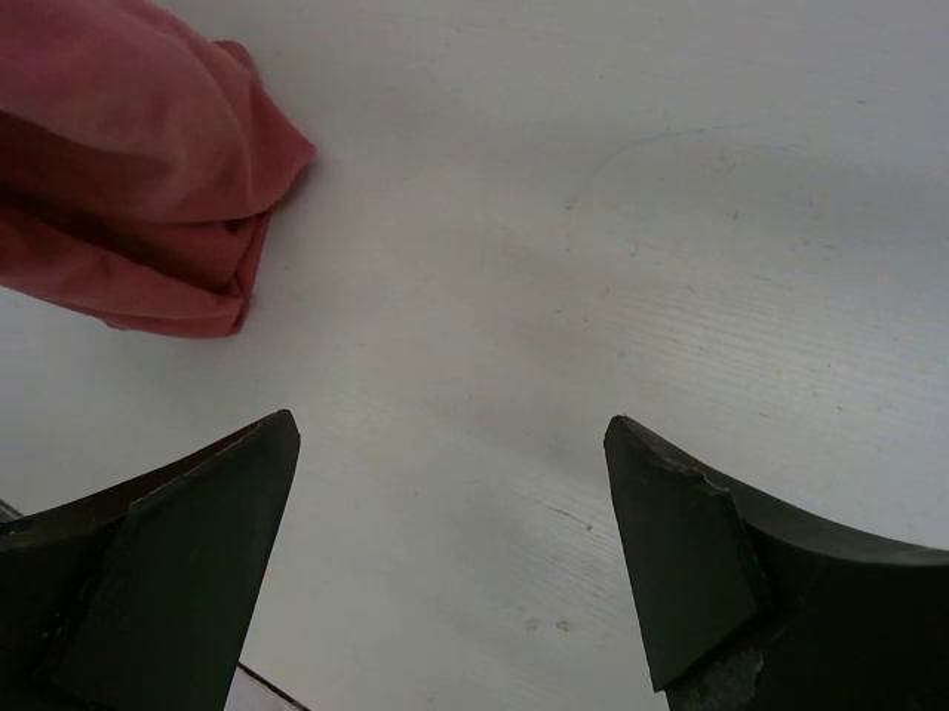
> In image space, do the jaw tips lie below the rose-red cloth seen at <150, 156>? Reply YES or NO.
YES
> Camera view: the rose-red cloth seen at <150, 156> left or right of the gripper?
left
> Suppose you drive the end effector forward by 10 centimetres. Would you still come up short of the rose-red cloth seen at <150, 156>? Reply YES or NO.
YES
